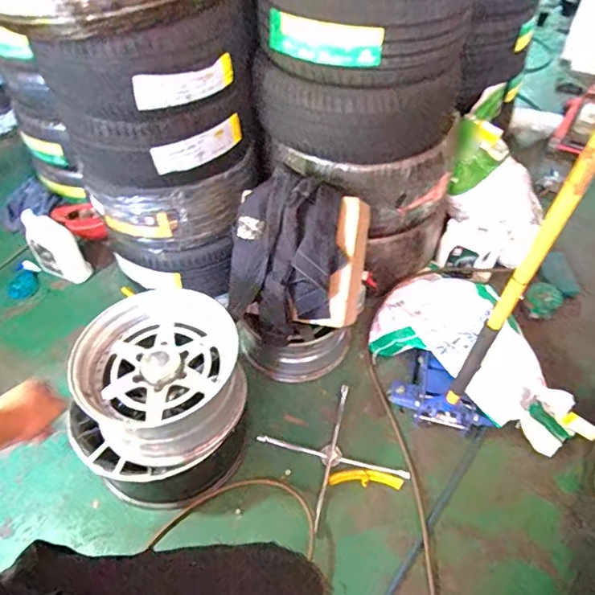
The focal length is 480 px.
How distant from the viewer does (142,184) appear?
63.97 inches

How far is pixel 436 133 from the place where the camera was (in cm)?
156.8

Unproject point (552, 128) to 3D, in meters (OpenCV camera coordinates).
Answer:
(1.298, -0.861, 2.458)

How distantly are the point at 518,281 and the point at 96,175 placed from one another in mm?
1403

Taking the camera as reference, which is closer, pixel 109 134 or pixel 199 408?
pixel 199 408

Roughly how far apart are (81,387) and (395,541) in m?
0.97

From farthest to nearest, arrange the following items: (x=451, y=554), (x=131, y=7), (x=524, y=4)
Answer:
(x=524, y=4) > (x=451, y=554) > (x=131, y=7)

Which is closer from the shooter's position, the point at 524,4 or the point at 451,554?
the point at 451,554

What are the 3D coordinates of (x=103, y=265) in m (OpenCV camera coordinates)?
(-0.874, -0.143, 2.174)

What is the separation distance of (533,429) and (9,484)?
1.64m

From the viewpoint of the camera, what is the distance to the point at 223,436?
4.418 ft

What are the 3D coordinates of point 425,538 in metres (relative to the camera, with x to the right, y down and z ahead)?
(0.371, 0.697, 1.399)

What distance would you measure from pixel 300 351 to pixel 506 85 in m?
1.32

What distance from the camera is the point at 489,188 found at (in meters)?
1.82

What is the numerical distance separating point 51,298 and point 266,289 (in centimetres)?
112.2

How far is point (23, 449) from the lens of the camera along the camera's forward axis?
1.50 meters

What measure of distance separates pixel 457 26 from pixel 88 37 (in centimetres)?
96.6

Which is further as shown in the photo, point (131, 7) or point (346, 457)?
point (346, 457)

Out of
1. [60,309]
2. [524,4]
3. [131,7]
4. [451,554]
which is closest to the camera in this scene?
[131,7]

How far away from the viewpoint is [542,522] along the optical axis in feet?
4.60

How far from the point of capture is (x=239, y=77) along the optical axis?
4.912ft

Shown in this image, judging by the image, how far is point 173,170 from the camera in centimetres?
158.1

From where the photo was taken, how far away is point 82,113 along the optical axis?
58.01 inches
